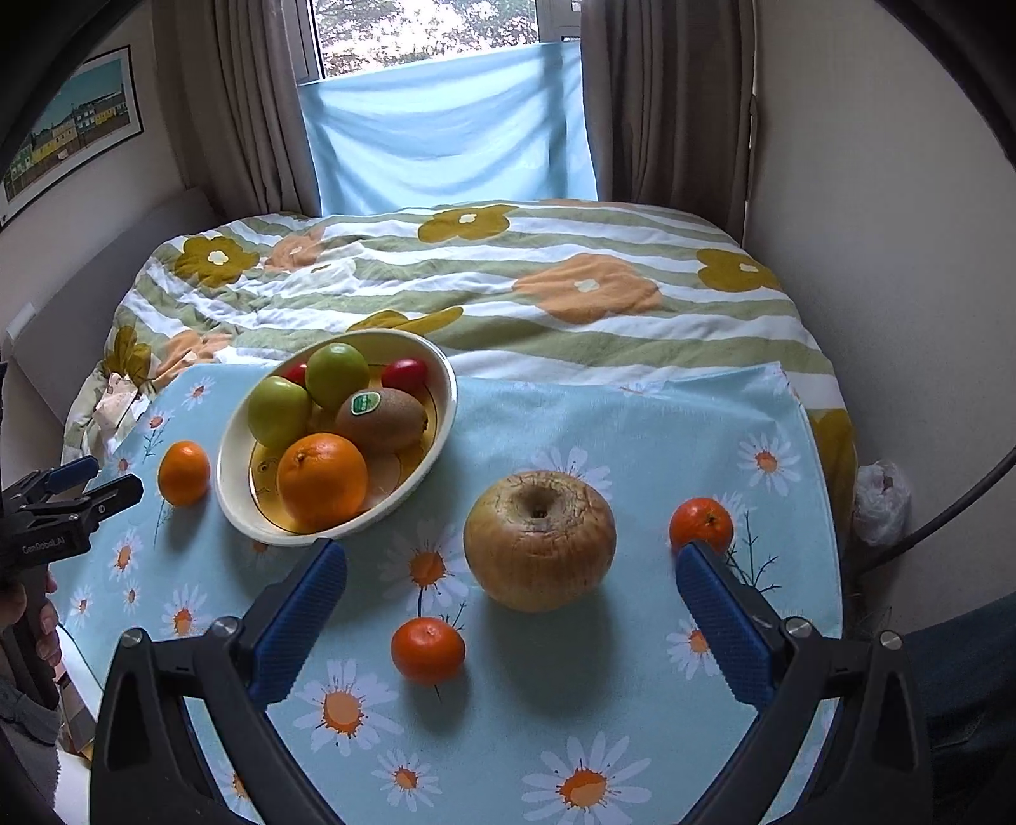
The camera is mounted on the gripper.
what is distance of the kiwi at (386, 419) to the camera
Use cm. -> Its depth is about 24.1 cm.
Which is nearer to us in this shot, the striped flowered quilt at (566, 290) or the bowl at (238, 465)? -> Going with the bowl.
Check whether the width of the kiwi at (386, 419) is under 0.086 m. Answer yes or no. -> yes
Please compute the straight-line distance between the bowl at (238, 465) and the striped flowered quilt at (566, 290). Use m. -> Looks like 0.624 m.
